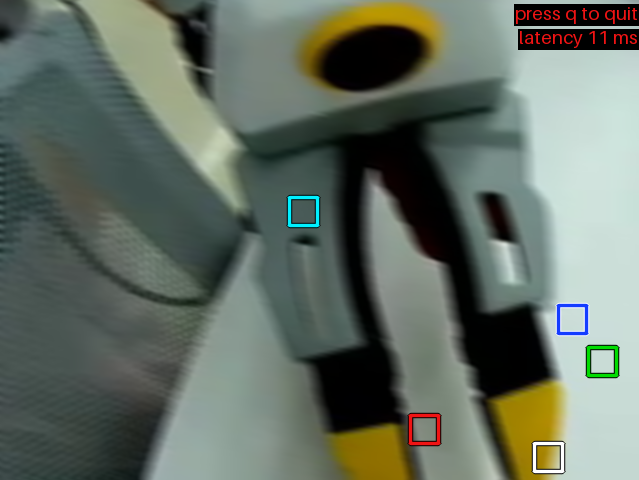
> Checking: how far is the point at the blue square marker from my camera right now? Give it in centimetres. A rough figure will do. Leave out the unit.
21
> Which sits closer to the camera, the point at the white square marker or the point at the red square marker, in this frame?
point at the white square marker
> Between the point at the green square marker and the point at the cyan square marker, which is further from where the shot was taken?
point at the green square marker
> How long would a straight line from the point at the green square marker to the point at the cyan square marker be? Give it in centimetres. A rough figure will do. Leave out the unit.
16
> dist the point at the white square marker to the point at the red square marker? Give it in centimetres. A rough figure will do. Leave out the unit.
9
